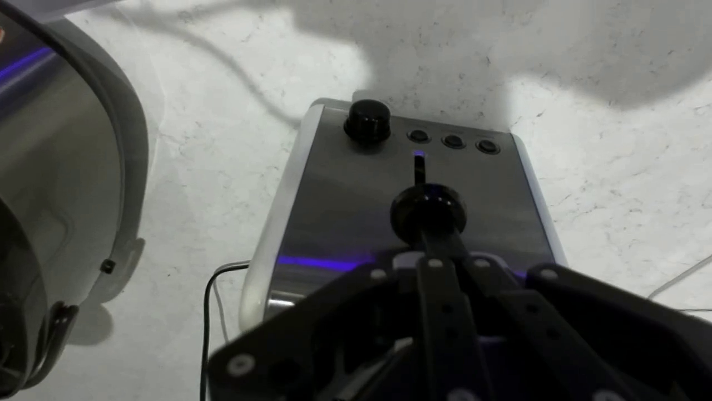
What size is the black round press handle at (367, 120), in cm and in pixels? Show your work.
Real size: about 2.8 cm
Opposite edges: (367, 99), (367, 145)
Size in the image = 145 - 99 = 46 px
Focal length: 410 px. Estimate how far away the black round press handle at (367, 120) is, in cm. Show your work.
Distance from the camera = focal length * real size / size in the image = 410 * 2.8 / 46 = 25.0 cm
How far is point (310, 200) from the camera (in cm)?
20.6
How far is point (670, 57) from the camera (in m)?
0.261
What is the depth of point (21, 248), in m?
0.223
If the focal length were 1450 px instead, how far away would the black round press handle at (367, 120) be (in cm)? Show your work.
Distance from the camera = focal length * real size / size in the image = 1450 * 2.8 / 46 = 88.3 cm
